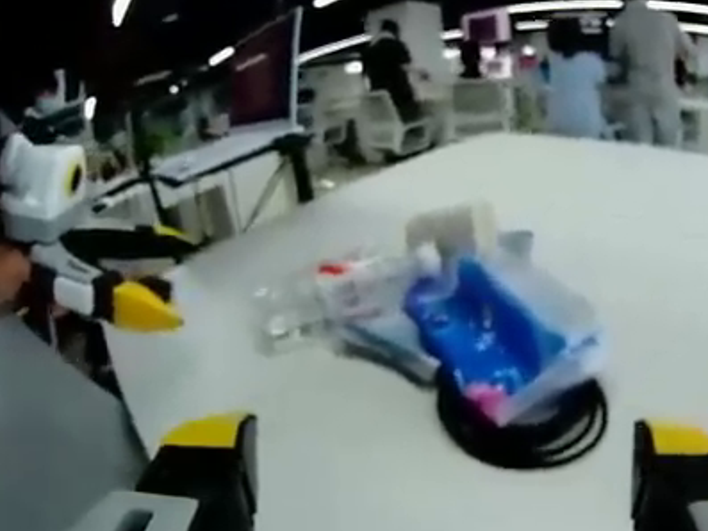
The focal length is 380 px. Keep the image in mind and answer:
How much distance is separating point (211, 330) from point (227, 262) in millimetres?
184

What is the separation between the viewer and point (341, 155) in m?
4.240

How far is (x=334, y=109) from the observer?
415.4cm

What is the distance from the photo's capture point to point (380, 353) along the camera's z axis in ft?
1.011

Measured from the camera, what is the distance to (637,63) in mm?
1690

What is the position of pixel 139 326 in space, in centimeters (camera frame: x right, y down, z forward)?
(-14.9, 4.1, 22.7)

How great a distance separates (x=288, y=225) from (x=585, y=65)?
90.55 inches

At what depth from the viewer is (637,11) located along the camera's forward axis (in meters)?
1.512

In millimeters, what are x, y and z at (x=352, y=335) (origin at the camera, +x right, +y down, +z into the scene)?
(-2, 58, 309)

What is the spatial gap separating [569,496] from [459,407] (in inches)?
3.66

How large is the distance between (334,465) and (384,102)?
3.135m

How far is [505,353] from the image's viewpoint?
232 millimetres

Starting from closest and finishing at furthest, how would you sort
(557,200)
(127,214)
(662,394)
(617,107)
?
(662,394) → (557,200) → (127,214) → (617,107)

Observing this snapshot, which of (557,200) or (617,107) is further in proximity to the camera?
(617,107)

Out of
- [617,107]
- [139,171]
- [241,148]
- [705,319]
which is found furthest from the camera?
[617,107]

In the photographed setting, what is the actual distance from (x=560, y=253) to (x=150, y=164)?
1559 mm

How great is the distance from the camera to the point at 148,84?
451.1 centimetres

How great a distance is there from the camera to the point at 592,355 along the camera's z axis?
190 millimetres

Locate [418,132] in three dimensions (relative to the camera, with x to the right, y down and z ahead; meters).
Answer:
(0.518, -1.135, 3.053)

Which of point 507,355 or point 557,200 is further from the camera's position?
point 557,200

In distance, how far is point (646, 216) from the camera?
41.1 centimetres

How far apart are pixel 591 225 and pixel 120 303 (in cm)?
51.9

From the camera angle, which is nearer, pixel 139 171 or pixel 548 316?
pixel 548 316
